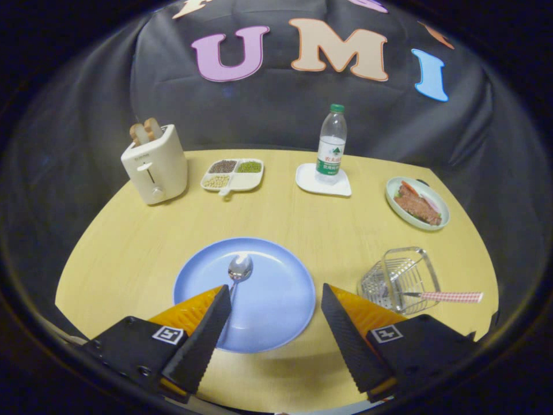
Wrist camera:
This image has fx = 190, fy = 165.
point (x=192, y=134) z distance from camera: 0.651 m
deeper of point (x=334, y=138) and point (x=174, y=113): point (x=174, y=113)
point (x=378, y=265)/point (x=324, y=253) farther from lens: point (x=324, y=253)
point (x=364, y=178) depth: 0.492 m
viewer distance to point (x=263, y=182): 0.475 m
